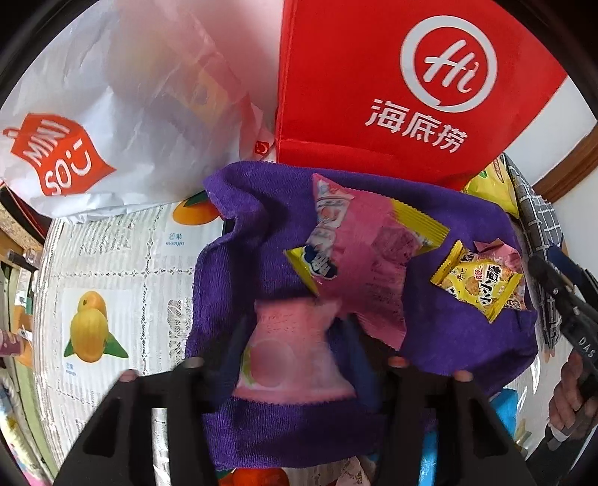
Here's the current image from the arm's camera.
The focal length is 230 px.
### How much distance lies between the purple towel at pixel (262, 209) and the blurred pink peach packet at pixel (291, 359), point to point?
Roughly 9.7 cm

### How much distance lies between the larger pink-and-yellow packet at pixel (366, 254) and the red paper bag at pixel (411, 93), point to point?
Roughly 12.3 cm

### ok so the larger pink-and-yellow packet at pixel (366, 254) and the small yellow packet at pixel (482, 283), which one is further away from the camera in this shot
The small yellow packet

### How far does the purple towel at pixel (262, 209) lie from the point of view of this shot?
Roughly 15.0 cm

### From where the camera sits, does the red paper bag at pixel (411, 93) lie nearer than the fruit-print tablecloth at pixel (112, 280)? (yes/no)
Yes

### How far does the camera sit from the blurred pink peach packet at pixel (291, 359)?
Roughly 12.8 cm

